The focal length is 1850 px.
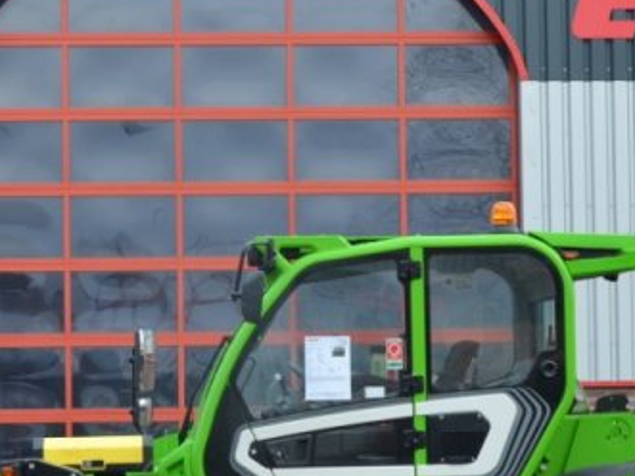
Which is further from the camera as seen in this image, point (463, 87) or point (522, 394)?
point (463, 87)

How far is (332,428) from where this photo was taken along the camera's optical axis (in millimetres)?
8546

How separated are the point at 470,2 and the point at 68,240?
480cm

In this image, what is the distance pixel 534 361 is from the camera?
8.70 metres

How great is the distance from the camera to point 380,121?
19.2 m

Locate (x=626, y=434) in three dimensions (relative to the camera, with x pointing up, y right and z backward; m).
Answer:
(-0.96, 1.51, -9.12)

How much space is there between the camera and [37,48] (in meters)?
19.0

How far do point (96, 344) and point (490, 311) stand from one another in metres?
10.5

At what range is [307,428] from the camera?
8.53m

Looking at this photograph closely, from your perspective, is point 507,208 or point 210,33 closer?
point 507,208

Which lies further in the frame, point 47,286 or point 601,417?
point 47,286

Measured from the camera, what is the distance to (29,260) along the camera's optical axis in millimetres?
18766

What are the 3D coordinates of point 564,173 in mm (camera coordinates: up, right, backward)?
(646, 2512, -19137)

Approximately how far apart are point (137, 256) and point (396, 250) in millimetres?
10425

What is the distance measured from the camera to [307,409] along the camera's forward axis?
338 inches

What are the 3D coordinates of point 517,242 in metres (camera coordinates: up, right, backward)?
(-0.03, 0.93, -8.75)

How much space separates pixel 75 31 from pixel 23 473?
35.7ft

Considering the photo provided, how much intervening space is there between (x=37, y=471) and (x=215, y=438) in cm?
91

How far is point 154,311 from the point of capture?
18.8m

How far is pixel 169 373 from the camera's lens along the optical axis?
18907 mm

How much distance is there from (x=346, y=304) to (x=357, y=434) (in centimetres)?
61
